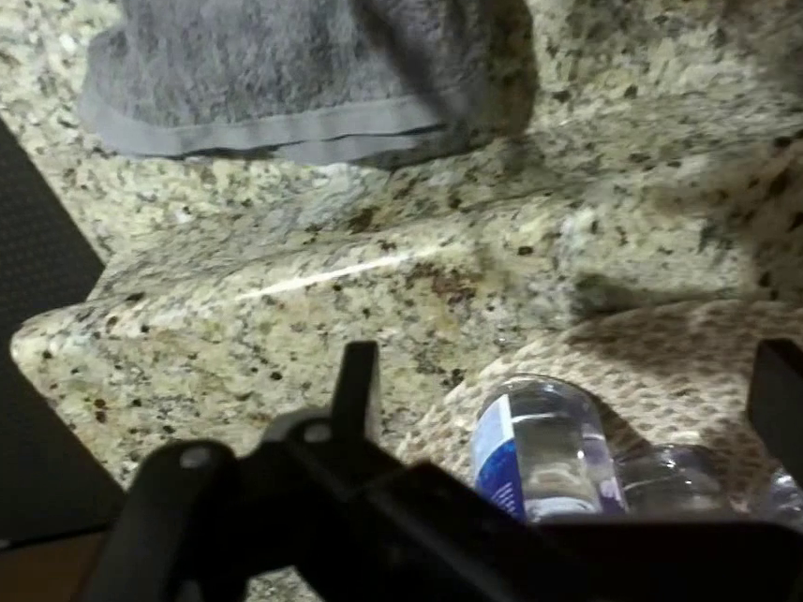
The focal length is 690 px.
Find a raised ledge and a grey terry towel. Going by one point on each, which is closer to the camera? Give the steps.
Raised ledge: at (438, 292), depth ≈ 35.0 cm
Grey terry towel: at (288, 67), depth ≈ 30.3 cm
Compare the depths: 30.3 < 35.0
Answer: grey terry towel
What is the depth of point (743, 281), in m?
0.35
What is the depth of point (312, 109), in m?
0.33
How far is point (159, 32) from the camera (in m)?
0.32
